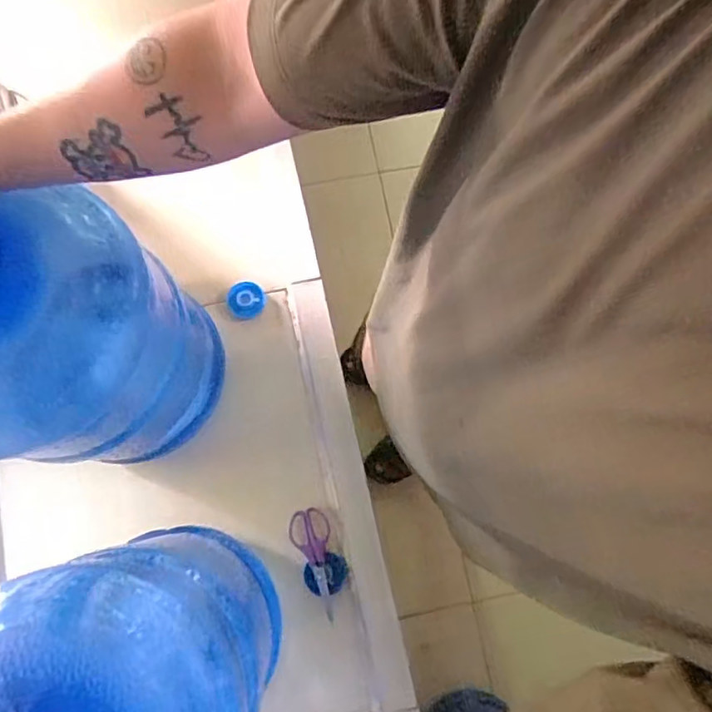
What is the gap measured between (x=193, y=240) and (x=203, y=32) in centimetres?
47.9

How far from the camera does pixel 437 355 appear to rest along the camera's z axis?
40.7 centimetres

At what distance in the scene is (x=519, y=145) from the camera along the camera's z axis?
0.842 feet

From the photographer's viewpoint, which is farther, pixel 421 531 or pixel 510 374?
pixel 421 531

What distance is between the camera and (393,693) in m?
0.720

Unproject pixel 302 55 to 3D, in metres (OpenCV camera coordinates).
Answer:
(-0.029, -0.162, 0.299)

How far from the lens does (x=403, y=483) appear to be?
144.5cm

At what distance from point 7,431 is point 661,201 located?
47.4cm

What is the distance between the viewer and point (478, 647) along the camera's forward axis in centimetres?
129.4

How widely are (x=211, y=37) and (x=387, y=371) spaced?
0.368 m

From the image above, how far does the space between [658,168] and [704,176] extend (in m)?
0.018

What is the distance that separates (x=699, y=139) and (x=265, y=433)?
0.752 m

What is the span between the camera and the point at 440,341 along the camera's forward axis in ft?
1.297

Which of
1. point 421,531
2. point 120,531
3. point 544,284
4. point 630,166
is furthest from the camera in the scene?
point 421,531

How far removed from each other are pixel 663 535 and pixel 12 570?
0.714 m

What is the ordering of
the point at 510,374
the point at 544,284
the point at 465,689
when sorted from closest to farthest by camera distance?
the point at 544,284, the point at 510,374, the point at 465,689

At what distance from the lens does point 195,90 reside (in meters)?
0.342

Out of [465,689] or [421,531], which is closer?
[465,689]

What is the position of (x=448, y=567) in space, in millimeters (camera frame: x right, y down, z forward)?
(231, 527, 1379)

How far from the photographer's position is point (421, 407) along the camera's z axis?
1.543 ft

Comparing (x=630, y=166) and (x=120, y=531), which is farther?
(x=120, y=531)

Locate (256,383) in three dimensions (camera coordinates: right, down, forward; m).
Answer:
(-0.160, 0.044, 0.892)

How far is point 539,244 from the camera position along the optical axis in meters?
0.262
